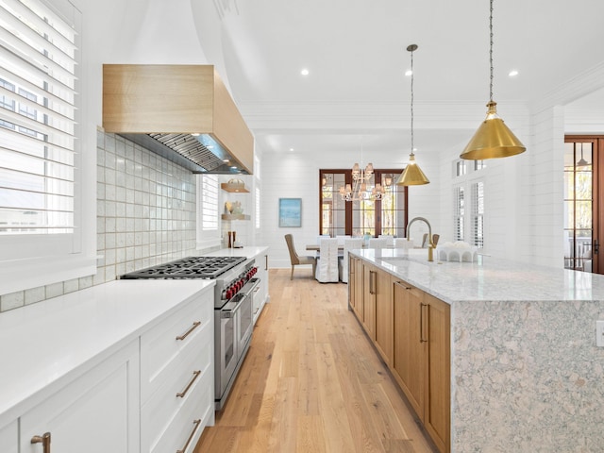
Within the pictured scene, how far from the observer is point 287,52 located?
12.1 feet

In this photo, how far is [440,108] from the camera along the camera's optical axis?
16.7 feet

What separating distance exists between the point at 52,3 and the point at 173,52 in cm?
56

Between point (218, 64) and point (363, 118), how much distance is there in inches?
133

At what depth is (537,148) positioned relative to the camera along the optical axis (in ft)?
16.4

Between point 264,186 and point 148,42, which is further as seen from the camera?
point 264,186

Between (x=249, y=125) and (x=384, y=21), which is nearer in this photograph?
(x=384, y=21)

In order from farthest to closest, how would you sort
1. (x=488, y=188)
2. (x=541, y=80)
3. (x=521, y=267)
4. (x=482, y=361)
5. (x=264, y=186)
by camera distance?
(x=264, y=186)
(x=488, y=188)
(x=541, y=80)
(x=521, y=267)
(x=482, y=361)

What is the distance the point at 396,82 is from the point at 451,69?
71 centimetres

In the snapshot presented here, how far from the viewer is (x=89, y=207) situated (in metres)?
1.61

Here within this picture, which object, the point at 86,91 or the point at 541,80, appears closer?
the point at 86,91

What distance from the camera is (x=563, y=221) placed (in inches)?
192

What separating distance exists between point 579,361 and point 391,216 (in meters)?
7.55

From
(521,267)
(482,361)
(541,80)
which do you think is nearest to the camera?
(482,361)

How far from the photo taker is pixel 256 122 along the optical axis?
5.14 metres

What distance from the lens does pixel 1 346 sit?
84cm

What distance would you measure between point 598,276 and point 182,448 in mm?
2585

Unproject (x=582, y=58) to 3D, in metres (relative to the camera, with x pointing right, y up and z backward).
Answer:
(3.48, 2.09, -3.86)

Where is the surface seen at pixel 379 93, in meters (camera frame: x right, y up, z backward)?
(1.20, 2.05, -4.81)

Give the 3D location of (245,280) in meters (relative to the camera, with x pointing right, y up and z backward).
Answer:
(-0.47, -0.46, -2.63)

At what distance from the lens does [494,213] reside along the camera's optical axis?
6.14 meters

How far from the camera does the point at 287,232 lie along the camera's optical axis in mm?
8445

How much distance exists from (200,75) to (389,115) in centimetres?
399
